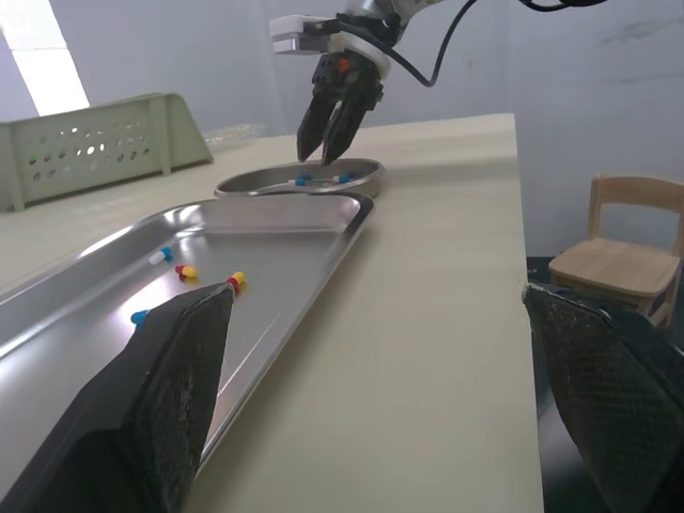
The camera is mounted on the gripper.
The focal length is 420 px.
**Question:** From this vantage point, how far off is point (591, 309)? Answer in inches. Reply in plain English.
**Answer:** Roughly 3.0 inches from the viewpoint.

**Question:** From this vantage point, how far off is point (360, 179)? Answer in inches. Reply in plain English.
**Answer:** Roughly 16.8 inches from the viewpoint.

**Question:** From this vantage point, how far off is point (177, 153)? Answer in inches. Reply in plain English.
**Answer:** Roughly 25.8 inches from the viewpoint.

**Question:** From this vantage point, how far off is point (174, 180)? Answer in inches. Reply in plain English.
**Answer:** Roughly 23.7 inches from the viewpoint.

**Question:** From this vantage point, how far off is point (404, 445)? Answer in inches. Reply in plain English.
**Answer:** Roughly 5.7 inches from the viewpoint.

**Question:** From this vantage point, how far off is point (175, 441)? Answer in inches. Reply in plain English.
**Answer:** Roughly 2.6 inches from the viewpoint.

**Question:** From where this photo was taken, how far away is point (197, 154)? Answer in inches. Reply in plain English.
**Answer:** Roughly 26.4 inches from the viewpoint.

